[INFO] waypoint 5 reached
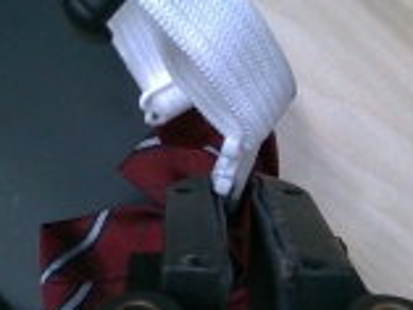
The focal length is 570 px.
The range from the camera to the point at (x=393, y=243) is 23.9 centimeters.
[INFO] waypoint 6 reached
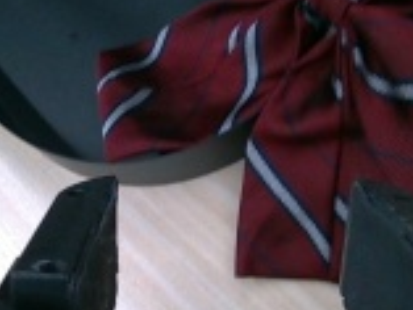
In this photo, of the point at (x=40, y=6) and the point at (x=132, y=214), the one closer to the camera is the point at (x=132, y=214).
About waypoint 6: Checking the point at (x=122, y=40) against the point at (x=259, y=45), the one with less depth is the point at (x=259, y=45).
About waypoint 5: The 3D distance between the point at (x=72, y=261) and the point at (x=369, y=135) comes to 13.6 centimeters.
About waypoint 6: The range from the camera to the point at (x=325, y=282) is 19.2 centimeters.
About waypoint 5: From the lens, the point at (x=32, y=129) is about 25.6 centimeters away.
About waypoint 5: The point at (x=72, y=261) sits 23.1 centimeters from the camera.
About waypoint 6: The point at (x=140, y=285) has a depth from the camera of 20.4 centimeters.
